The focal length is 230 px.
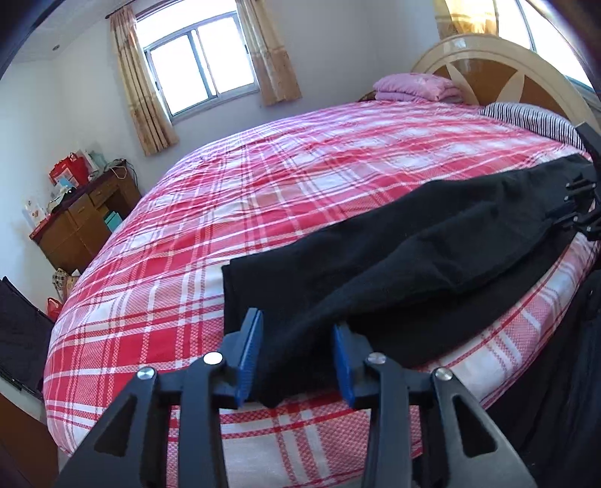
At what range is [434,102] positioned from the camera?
2.914ft

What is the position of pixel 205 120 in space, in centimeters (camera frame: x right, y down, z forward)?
(-84.2, -129.8, 180.9)

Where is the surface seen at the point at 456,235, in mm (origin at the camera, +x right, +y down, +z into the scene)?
(130, -17, 149)

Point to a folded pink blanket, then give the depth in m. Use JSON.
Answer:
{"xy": [417, 87], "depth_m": 0.934}

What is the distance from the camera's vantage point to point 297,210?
0.29 m

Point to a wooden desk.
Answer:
(82,221)

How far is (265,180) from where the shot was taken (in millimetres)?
400

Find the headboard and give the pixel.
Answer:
[488, 64]

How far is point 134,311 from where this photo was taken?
0.605 ft

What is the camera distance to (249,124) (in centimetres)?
192.1

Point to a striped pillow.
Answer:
(533,120)

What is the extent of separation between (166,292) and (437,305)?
0.23 metres

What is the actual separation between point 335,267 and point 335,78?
242.0cm

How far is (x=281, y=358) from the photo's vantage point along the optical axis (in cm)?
11.1

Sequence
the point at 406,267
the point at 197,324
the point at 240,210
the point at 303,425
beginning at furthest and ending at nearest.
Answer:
the point at 240,210, the point at 197,324, the point at 406,267, the point at 303,425

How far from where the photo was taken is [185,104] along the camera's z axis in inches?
67.43

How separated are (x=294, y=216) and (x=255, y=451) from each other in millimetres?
243

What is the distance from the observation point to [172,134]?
173.9cm

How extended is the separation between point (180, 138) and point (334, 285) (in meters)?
2.34

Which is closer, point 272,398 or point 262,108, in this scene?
point 272,398

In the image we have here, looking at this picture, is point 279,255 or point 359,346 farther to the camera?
point 279,255
